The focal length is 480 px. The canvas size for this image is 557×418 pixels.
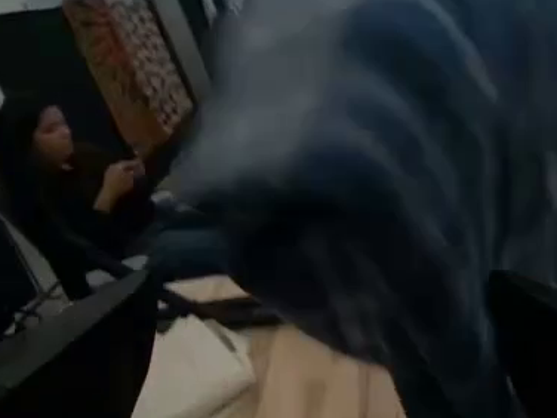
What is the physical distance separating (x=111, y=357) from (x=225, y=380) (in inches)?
24.76

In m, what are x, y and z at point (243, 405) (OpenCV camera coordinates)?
(-0.049, 0.272, 0.668)

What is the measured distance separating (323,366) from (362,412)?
10.3 cm

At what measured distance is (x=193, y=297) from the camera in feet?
3.076

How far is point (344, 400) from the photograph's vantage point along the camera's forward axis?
0.630 meters

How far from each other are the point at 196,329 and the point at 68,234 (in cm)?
27.0

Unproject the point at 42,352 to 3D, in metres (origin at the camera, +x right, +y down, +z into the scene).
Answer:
(-0.033, 0.020, 0.067)

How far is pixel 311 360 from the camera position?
712 millimetres

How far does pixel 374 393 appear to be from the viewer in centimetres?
62.7

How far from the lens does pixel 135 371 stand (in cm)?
9.3

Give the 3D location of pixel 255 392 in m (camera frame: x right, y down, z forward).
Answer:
(-0.033, 0.260, 0.685)

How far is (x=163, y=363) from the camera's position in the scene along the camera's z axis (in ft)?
2.370

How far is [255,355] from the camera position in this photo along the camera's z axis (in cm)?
75.8

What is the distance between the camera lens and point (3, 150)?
72.5 centimetres

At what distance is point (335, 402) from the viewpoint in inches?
24.86
